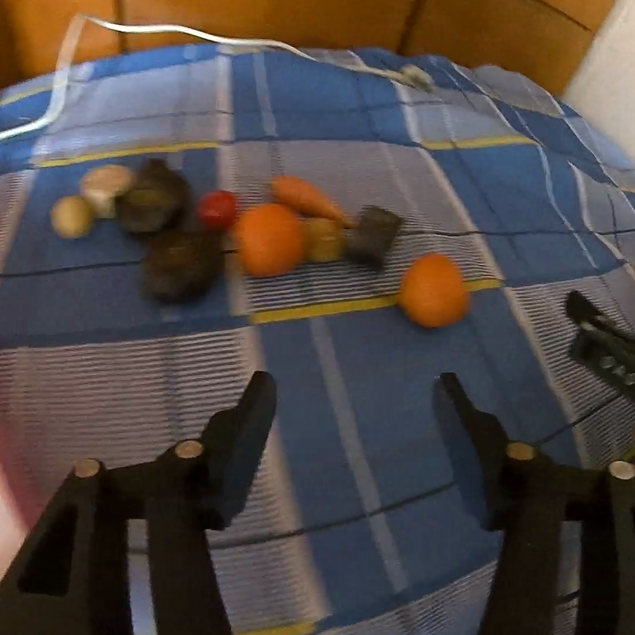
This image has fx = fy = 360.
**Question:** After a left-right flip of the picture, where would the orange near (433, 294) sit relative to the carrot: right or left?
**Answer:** left

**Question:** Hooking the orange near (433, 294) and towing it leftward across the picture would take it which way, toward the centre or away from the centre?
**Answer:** toward the centre

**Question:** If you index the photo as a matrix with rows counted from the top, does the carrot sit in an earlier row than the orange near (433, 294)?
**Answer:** yes

